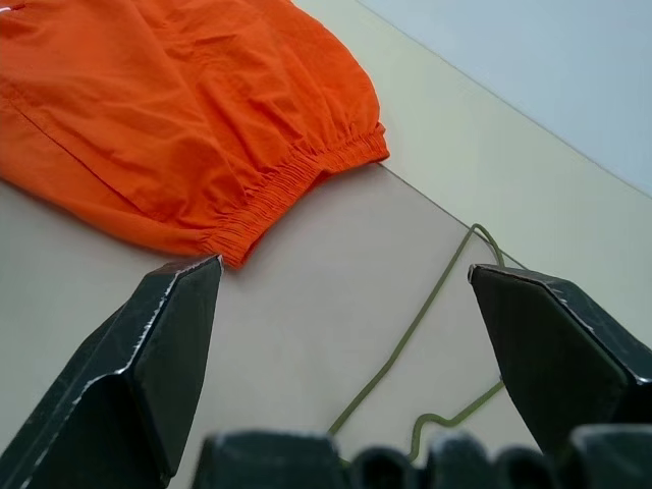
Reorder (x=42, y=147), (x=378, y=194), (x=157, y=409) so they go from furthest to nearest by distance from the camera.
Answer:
(x=378, y=194) > (x=42, y=147) > (x=157, y=409)

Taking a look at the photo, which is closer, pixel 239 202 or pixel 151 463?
pixel 151 463

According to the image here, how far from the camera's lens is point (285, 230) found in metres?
0.284

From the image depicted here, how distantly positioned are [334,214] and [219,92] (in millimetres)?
122

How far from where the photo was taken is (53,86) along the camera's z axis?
246 millimetres

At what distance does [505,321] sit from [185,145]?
8.44 inches

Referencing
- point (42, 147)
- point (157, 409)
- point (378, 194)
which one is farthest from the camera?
point (378, 194)

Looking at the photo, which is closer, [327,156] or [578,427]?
[578,427]

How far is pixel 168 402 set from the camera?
65 millimetres

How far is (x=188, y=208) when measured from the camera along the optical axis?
0.240 meters

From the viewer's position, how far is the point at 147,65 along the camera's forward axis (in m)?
0.279

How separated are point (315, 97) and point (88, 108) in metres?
0.160

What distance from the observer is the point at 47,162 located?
0.754ft

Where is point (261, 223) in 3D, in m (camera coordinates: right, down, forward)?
(-0.036, -0.013, 0.247)

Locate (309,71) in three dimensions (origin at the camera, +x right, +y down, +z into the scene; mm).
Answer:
(-10, -145, 336)

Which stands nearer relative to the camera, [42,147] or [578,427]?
[578,427]

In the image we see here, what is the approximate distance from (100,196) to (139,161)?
0.096 feet

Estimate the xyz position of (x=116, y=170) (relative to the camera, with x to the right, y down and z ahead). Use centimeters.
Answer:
(-12.0, -4.3, 23.4)

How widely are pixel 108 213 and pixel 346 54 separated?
249 millimetres

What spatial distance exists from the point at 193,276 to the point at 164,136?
0.641 ft

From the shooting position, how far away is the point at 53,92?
9.63 inches

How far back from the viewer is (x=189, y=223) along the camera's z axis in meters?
0.236

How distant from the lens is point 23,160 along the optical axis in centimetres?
22.8
